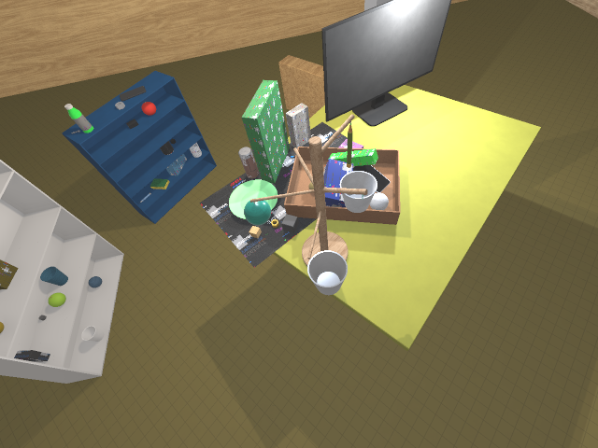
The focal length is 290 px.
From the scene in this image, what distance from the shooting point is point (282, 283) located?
168.3 cm

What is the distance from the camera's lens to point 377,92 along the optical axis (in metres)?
1.308

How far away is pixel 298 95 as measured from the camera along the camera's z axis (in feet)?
7.713

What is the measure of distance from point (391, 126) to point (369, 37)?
0.380m

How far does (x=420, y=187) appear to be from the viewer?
3.680ft

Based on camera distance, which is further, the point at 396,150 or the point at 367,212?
the point at 396,150

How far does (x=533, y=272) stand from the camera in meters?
1.558

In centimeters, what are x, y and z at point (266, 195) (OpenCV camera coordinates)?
(-12.9, -11.4, 118.0)

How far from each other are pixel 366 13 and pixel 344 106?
0.338 meters

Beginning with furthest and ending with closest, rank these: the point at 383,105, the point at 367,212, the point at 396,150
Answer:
the point at 383,105
the point at 396,150
the point at 367,212

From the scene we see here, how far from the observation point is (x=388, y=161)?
1.194 m

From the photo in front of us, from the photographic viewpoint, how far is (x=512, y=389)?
128.9 cm

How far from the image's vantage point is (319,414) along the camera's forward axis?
1.318 metres

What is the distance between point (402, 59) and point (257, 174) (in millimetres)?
780

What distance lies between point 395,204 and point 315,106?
1.523 m

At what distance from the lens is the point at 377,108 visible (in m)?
1.389

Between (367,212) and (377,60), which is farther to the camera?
(377,60)

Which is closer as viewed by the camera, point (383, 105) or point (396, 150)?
point (396, 150)

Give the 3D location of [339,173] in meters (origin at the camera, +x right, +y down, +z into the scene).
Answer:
(0.145, -0.182, 1.051)

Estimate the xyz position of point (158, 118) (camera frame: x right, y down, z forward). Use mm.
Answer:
(-826, -623, 1726)

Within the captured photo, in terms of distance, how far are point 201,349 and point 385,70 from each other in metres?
1.594

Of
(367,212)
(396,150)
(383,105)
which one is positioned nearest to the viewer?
(367,212)

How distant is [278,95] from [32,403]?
191.6 cm
